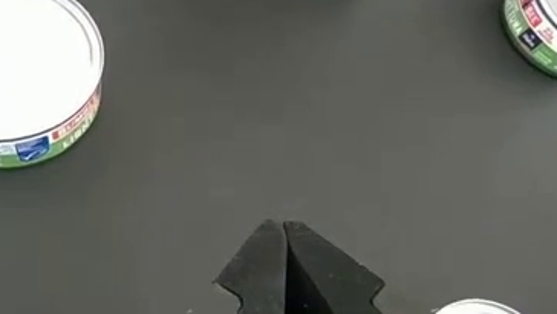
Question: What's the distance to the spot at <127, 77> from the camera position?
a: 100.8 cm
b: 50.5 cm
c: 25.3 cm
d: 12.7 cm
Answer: c

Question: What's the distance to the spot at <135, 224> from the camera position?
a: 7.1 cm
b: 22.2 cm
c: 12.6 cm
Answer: b

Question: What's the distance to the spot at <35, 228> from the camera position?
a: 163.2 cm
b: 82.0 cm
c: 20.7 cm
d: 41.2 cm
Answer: c

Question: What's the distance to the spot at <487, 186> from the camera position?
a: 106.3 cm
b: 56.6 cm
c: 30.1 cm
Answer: c

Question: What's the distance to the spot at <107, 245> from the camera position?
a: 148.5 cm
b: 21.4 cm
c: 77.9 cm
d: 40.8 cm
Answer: b

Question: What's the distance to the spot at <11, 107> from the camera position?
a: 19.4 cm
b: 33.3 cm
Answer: a

